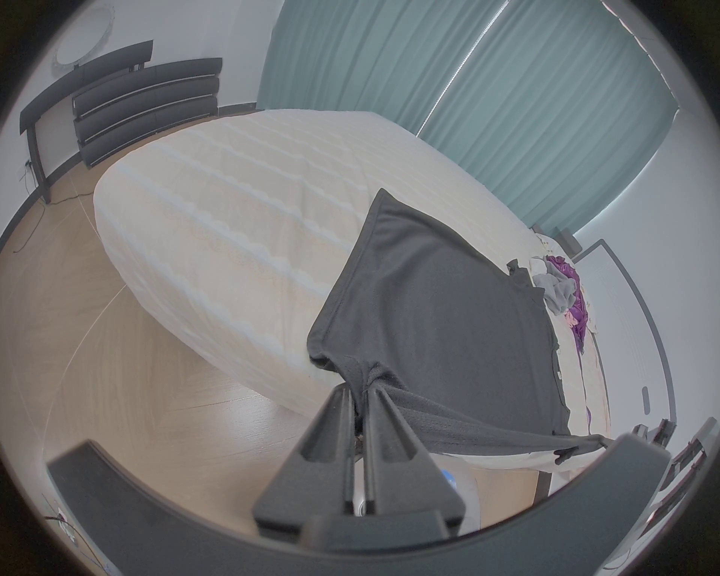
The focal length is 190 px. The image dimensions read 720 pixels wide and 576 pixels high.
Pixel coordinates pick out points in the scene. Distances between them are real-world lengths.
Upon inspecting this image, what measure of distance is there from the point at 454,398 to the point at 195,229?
1.161 feet

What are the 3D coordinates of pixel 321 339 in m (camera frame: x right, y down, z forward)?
(-0.036, 0.048, 0.176)

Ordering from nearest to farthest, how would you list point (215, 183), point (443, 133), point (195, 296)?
point (195, 296) → point (215, 183) → point (443, 133)

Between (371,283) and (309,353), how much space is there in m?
0.106

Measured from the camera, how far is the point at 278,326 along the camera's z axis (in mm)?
171

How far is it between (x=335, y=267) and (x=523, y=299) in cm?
48.0

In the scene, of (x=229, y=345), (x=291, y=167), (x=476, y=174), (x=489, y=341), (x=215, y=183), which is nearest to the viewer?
(x=229, y=345)

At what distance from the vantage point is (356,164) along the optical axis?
400 millimetres

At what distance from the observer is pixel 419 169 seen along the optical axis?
58.0 cm

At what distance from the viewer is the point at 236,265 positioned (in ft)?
0.581

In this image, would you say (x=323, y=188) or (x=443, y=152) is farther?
(x=443, y=152)

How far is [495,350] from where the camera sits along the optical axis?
26.5 centimetres

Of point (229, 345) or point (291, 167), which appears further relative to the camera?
point (291, 167)

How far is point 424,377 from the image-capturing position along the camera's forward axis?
0.647 feet

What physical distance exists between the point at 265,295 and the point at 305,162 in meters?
0.287

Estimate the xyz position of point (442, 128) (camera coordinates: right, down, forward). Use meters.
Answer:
(0.642, -1.233, 1.173)

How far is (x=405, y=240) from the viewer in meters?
0.303

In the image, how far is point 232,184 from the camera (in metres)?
0.224

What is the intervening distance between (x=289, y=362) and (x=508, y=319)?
396 mm

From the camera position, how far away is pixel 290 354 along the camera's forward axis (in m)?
0.169

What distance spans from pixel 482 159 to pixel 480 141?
0.479 ft

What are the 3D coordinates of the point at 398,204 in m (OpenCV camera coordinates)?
(0.070, -0.151, 0.335)

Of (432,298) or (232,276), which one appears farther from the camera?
(432,298)
